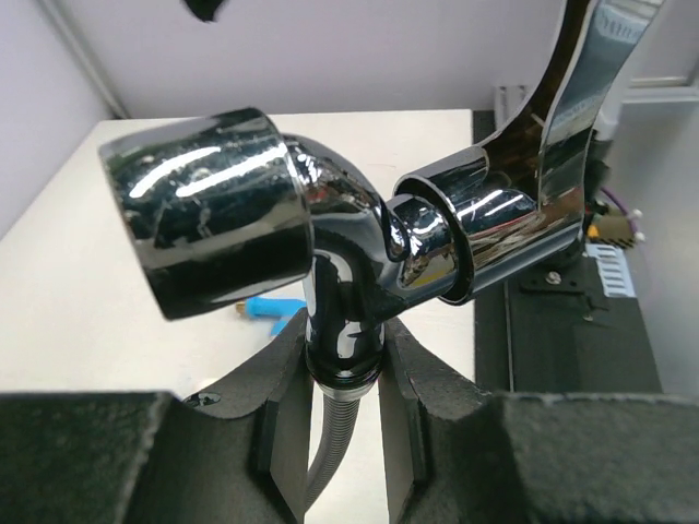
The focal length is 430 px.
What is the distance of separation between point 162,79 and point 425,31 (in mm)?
486

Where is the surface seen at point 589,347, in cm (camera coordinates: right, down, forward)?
(23.5, 7.8, 42.1)

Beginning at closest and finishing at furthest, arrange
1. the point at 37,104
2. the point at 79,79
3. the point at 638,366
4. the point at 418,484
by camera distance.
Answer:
the point at 418,484, the point at 638,366, the point at 37,104, the point at 79,79

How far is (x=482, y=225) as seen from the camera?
0.273 feet

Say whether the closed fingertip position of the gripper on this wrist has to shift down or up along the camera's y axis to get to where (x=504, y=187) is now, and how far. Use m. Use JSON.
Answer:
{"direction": "up", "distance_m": 0.033}

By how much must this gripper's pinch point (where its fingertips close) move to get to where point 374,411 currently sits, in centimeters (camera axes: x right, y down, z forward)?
(2.3, 12.2, 26.8)

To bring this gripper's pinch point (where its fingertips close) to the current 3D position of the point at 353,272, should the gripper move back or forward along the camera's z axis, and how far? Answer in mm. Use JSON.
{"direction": "back", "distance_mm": 65}

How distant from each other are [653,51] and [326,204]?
781mm

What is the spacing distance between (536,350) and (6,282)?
2.274 feet

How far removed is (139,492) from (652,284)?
1.790ft

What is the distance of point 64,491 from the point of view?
30 millimetres

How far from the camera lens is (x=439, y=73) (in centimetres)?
70.6

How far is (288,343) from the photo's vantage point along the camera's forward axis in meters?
0.110

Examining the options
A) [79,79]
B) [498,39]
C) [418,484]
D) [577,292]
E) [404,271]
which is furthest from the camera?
[79,79]

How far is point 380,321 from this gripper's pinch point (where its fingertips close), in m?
0.051

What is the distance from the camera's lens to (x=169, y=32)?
0.716m

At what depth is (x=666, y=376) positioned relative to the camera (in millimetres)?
398

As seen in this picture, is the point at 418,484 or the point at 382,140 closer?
the point at 418,484

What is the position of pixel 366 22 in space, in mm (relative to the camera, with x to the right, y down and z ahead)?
(22, -381, 657)

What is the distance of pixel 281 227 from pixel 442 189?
3.6 cm

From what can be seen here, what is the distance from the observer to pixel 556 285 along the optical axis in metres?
0.463

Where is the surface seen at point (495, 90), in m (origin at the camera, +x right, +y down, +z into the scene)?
(0.239, -0.297, 0.709)

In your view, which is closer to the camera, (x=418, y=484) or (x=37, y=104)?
(x=418, y=484)

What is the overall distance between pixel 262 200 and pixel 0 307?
683 millimetres

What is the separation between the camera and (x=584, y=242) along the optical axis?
492mm

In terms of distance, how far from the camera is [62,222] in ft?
2.145

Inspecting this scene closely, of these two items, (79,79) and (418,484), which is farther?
(79,79)
